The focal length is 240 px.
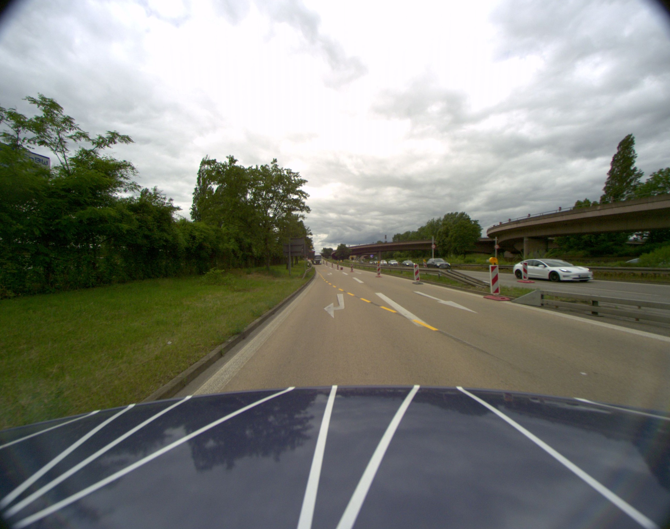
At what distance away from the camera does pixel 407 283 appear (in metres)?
16.8

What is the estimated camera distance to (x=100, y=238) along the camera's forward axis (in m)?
9.67

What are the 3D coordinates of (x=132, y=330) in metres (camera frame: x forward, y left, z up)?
(5.48, 4.57, -1.49)

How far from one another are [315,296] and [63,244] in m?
9.45

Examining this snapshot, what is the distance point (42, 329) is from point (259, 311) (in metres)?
4.54

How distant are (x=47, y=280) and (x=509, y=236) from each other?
63.6m

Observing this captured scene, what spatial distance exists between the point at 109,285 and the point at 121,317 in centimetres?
586

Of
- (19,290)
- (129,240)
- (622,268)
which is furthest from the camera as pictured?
(622,268)

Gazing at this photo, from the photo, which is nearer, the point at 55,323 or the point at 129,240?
the point at 55,323

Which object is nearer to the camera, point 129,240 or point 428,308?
point 428,308

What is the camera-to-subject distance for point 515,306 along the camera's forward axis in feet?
26.1

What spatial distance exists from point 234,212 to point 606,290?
2529 centimetres

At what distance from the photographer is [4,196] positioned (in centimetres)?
667

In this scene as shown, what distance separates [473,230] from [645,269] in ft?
200

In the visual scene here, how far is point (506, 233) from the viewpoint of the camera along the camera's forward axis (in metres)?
52.8

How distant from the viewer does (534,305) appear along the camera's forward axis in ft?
24.2

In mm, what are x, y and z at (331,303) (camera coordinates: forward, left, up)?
(9971, 122, -1584)

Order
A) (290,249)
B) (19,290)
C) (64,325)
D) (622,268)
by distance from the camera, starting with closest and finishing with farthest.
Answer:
(64,325)
(19,290)
(622,268)
(290,249)

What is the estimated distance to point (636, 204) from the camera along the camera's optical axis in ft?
76.5

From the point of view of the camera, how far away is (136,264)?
12.1 metres

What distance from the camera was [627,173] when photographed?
40.5m

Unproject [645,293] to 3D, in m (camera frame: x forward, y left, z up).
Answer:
(10.33, -13.26, -1.24)

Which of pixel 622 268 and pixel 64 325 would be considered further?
pixel 622 268
